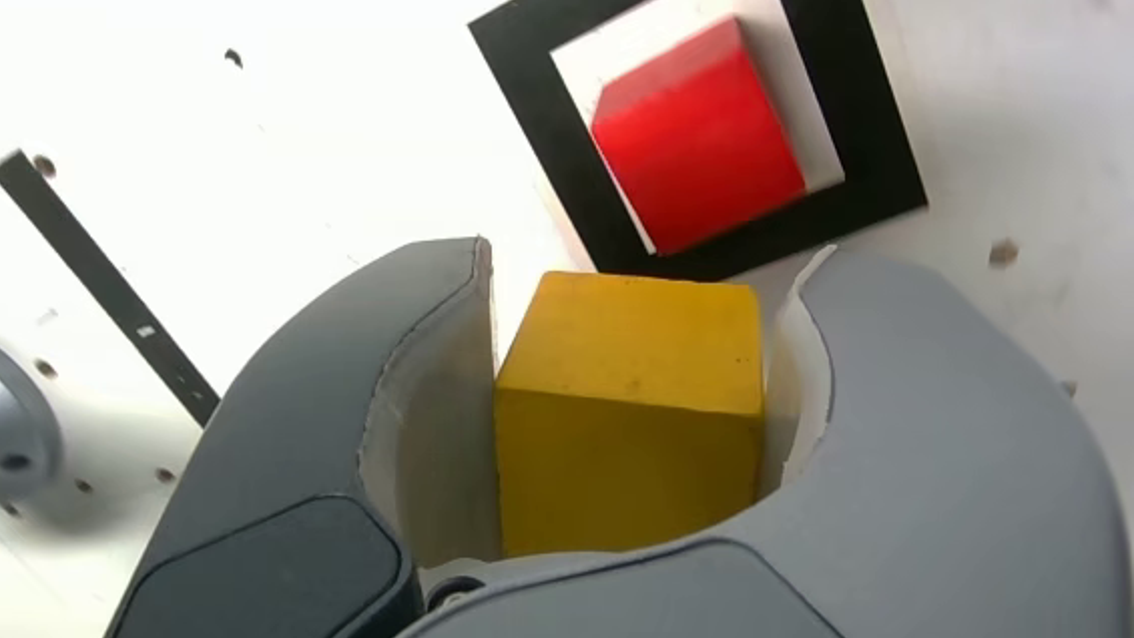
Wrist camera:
Input: Does dragging the black strip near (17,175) leftward take it away from the middle of the image?
Output: yes
Input: To pan the camera from the black strip toward the red cube near (689,137), which way should it not turn, left or right?
Output: left
Input: If both were the same real size, which would look bigger in the photo: the red cube near (689,137) or the black strip?
Output: the red cube
Input: A robot must accept the correct claim about distance to the camera. Which does it accept: the black strip is nearer or the red cube near (689,137) is nearer?
Output: the red cube is nearer
